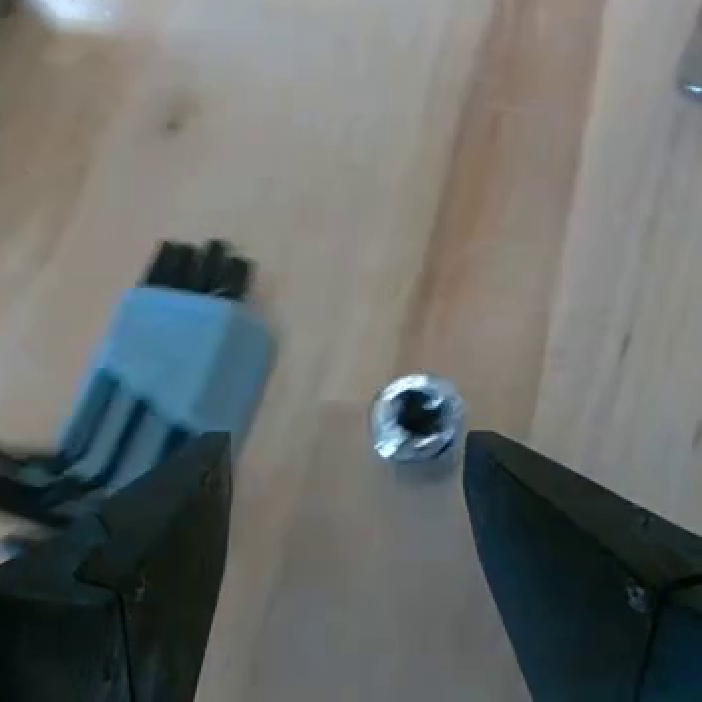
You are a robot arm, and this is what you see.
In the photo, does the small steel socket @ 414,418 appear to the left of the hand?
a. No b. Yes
a. No
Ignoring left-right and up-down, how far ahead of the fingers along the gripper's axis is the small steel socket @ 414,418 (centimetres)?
1.1 centimetres.
